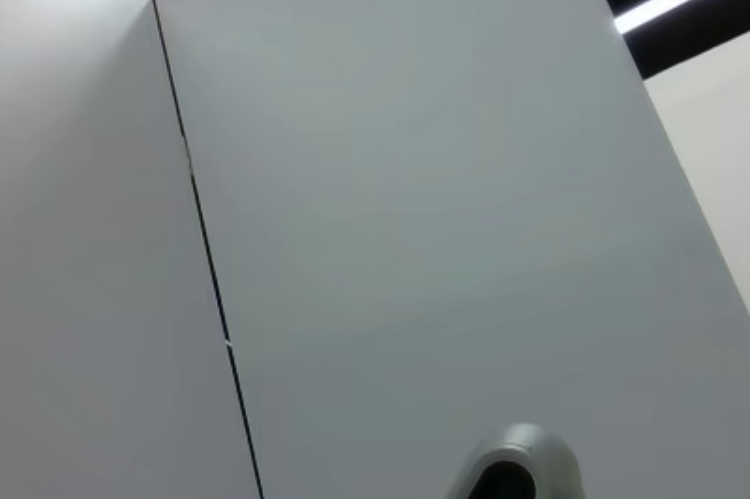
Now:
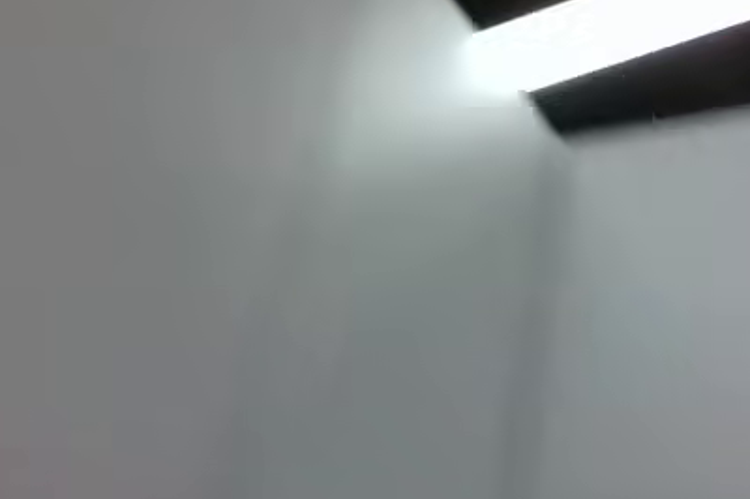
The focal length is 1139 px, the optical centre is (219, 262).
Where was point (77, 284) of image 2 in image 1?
out of view
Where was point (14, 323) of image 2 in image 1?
out of view
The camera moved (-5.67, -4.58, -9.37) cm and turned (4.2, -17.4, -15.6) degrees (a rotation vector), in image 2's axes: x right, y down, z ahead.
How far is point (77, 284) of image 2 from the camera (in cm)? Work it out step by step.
Match in image 1: out of view, so can't triangulate
Depth ≈ 51.0 cm
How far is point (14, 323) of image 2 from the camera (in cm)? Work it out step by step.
Match in image 1: out of view, so can't triangulate
Depth ≈ 47.8 cm
